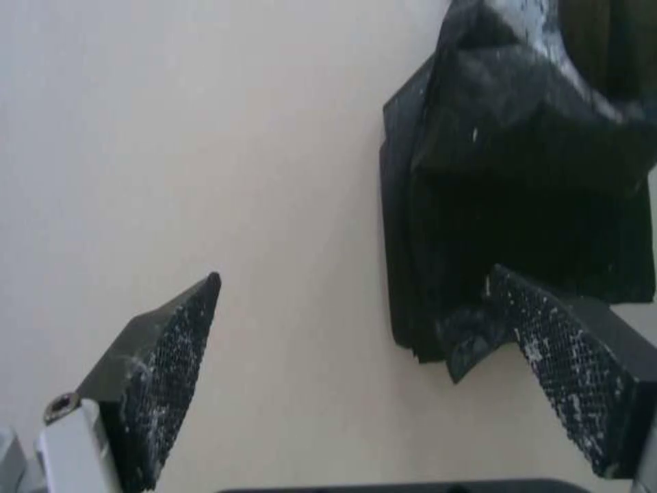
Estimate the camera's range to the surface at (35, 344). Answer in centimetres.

I'd say 49.8 centimetres.

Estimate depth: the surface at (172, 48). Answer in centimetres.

It's about 44.9 centimetres away.

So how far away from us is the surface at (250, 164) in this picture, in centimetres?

Somewhere near 46.4 centimetres.

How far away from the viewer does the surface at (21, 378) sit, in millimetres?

504 millimetres, roughly.

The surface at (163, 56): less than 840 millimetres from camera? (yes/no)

Yes

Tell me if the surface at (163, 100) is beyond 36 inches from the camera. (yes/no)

No

